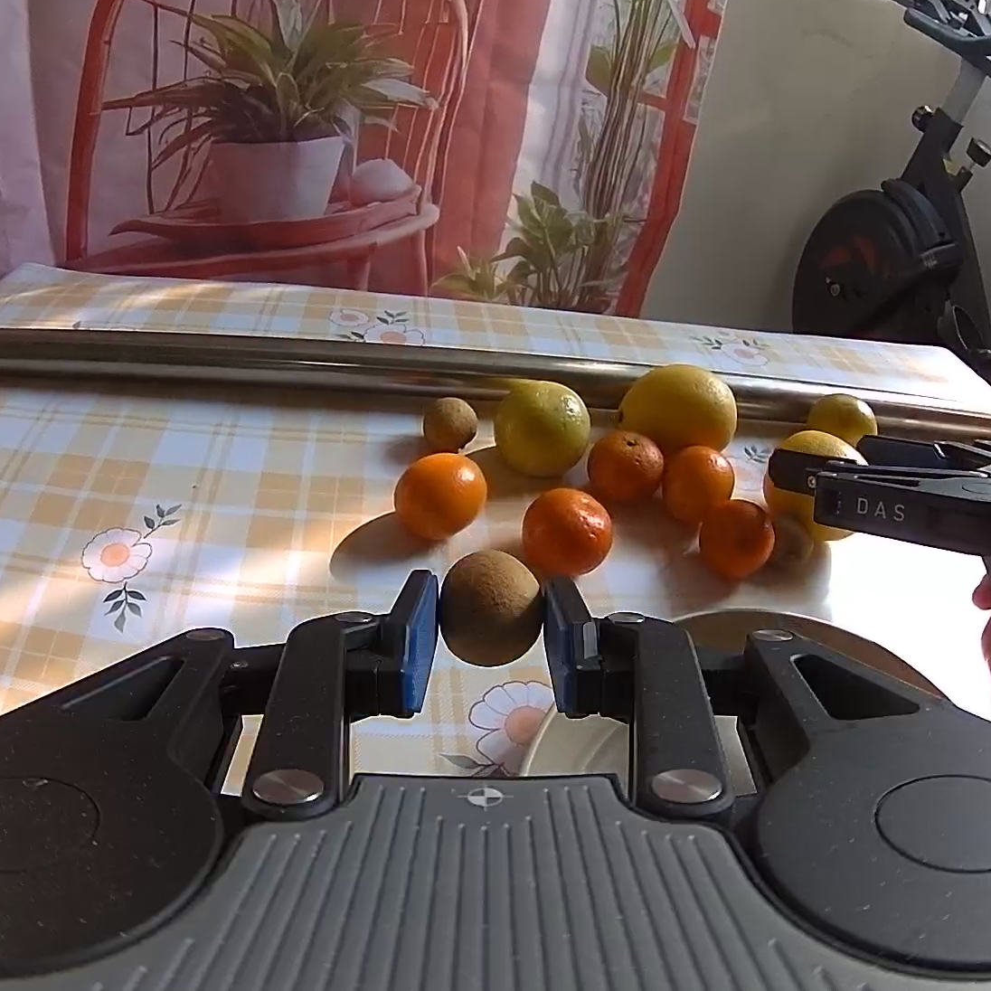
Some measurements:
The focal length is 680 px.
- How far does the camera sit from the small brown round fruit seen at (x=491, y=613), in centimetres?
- From the viewpoint of this photo, the small brown round fruit seen at (x=491, y=613) is 13.5 centimetres away.
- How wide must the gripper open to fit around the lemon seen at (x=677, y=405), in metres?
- Edge to edge, the lemon seen at (x=677, y=405) spans 0.062 metres.
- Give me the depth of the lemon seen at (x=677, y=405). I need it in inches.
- From where the picture was taken, the lemon seen at (x=677, y=405) is about 13.2 inches away.
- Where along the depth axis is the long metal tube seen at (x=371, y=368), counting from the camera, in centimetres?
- Along the camera's viewing axis, the long metal tube seen at (x=371, y=368) is 35.7 centimetres out.
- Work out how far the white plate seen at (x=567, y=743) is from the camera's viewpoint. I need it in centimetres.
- The z-distance from the camera to the white plate seen at (x=567, y=743) is 19.6 centimetres.
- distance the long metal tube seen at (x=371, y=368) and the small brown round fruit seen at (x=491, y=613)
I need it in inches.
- distance from the long metal tube seen at (x=371, y=368) to the small brown round fruit seen at (x=491, y=613) is roughly 9.5 inches
